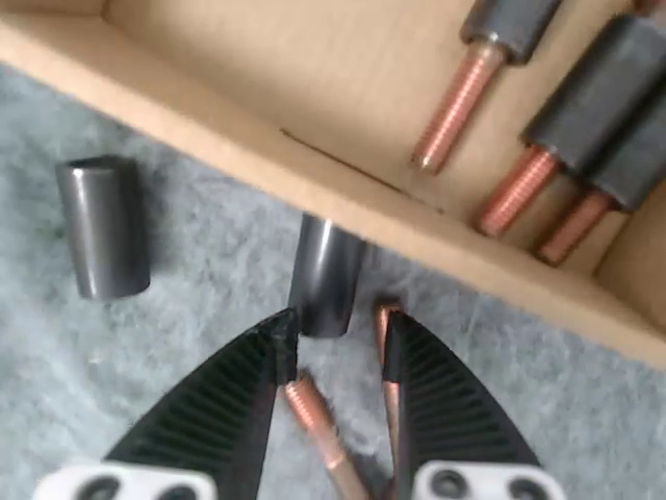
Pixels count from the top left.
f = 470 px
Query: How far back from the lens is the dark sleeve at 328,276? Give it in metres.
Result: Somewhere near 0.130 metres.
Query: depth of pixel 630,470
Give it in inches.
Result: 6.7 inches.
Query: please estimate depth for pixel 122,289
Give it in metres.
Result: 0.132 metres, roughly.
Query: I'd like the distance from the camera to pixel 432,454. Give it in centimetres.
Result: Close to 8.1 centimetres.
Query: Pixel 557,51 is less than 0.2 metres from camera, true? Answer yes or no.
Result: yes
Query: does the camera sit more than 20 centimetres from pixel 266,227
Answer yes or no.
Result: no
